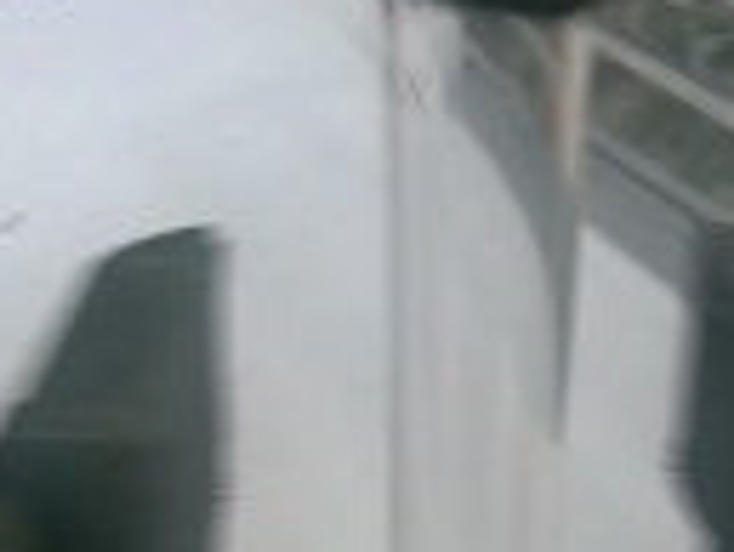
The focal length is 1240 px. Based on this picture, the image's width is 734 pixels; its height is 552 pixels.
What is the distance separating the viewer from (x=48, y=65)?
0.420 m

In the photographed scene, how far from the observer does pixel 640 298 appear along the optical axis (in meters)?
0.299

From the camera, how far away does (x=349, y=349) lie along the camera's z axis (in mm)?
295

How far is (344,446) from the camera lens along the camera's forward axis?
0.271m

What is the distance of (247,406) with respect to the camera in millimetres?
283

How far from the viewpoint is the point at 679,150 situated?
30.9 cm

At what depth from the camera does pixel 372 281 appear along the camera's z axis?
314 mm
